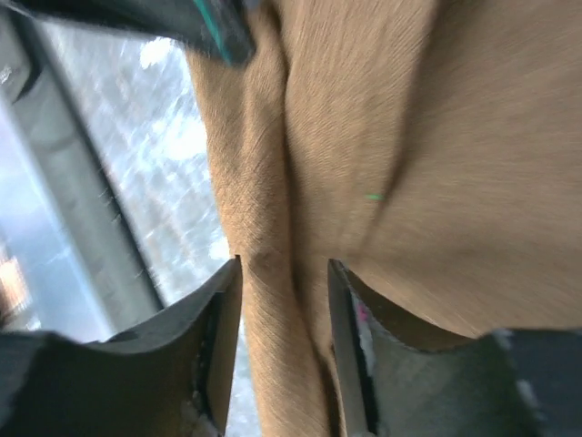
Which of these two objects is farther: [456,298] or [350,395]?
[456,298]

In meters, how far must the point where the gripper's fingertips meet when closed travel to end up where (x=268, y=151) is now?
0.050

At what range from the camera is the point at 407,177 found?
0.134 m

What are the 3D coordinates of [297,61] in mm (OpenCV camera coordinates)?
(3, -61, 137)

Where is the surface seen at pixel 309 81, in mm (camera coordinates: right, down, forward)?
(8, -53, 137)

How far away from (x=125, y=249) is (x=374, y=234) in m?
0.229

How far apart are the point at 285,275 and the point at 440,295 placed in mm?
68

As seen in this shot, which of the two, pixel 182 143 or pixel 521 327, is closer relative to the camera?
pixel 521 327

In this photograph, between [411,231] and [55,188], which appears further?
[55,188]

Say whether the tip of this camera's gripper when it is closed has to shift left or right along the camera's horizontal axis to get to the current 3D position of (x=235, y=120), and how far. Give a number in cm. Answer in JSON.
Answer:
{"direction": "left", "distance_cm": 2.1}

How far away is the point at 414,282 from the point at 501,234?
40mm

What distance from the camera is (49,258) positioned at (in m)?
0.420

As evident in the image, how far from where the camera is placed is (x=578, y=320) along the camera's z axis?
0.380 ft

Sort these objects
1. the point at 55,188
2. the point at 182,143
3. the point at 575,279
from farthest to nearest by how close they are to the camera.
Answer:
1. the point at 55,188
2. the point at 182,143
3. the point at 575,279

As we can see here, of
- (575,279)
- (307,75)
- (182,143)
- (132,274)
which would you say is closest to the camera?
(575,279)

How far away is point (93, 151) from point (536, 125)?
287 mm

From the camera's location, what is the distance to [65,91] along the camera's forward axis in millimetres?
271

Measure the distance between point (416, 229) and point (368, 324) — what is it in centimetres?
6.9

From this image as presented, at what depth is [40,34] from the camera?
26.4cm

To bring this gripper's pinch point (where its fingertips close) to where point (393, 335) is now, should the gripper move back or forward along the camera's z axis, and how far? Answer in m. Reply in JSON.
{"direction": "back", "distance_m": 0.077}

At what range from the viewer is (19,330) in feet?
2.106

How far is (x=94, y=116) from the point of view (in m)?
0.258

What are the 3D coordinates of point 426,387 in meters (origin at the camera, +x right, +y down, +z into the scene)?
(0.019, 0.024, 0.050)

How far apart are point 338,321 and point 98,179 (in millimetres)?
254

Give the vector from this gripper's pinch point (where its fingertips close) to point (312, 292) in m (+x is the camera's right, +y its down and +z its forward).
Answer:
(0.014, 0.017, 0.032)

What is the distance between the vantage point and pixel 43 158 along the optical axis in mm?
333

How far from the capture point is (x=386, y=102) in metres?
0.126
